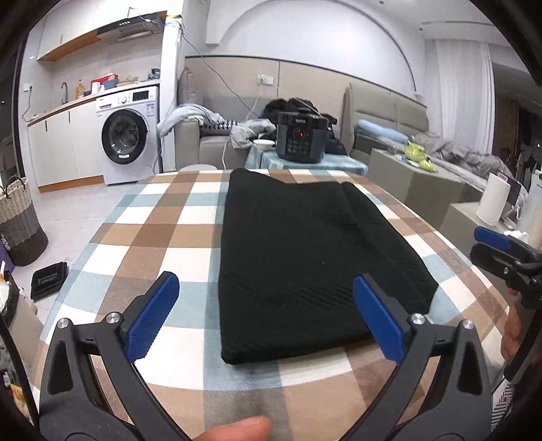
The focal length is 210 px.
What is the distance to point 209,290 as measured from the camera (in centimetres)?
24.1

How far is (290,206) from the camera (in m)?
0.416

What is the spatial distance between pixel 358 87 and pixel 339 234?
2946 mm

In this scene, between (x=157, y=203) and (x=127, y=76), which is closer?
(x=157, y=203)

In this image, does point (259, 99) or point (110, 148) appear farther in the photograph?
point (259, 99)

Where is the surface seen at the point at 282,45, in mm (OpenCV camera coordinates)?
(218, -2075, 1934)

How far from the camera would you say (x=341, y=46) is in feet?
6.705

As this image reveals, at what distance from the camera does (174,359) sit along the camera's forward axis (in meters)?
0.154

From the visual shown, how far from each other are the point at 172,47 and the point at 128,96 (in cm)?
58.3

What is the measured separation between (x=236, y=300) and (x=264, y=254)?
89 mm

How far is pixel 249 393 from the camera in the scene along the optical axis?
0.136 m

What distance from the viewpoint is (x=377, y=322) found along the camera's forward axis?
79 mm

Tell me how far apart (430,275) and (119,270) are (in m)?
0.474

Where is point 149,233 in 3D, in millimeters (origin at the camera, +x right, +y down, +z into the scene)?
(-200, 31, 327)

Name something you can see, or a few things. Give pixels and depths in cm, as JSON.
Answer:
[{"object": "black garment", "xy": [305, 258], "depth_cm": 29.8}, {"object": "checked tablecloth", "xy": [142, 234], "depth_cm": 32.3}, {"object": "pressure cooker", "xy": [301, 141], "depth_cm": 109.0}]

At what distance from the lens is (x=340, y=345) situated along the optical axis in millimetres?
179

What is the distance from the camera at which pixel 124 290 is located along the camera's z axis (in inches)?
8.46

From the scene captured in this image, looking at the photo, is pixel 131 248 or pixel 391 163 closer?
pixel 131 248
